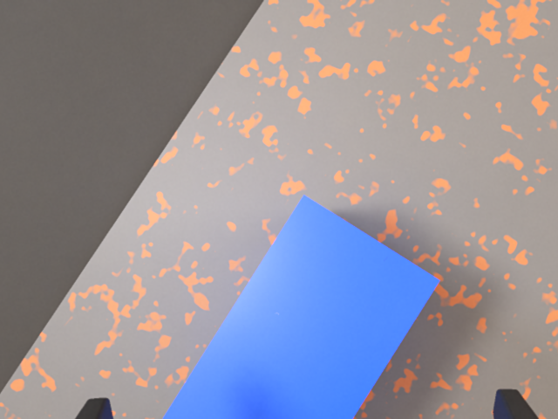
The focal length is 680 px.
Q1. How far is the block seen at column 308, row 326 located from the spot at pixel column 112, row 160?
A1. 13 cm

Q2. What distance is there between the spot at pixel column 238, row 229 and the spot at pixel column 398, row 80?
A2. 9 cm

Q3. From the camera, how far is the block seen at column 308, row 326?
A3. 20 cm

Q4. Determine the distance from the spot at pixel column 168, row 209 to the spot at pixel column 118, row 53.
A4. 7 cm

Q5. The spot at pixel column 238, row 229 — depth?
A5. 28 cm

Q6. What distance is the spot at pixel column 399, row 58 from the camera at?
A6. 28 cm

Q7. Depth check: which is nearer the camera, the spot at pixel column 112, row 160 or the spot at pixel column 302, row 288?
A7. The spot at pixel column 302, row 288

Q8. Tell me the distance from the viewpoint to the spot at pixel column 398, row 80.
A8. 28 cm

